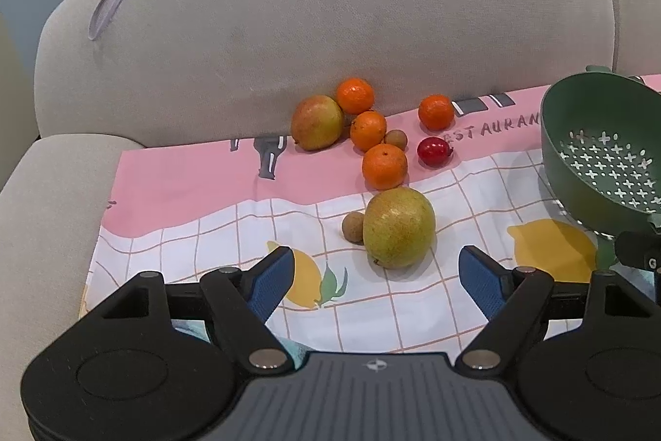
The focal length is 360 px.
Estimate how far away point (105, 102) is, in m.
0.411
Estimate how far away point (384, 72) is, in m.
0.443
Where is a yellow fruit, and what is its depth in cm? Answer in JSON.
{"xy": [559, 249], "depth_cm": 30.0}
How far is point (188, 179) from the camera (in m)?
0.389
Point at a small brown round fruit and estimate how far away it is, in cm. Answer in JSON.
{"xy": [353, 220], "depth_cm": 32.3}
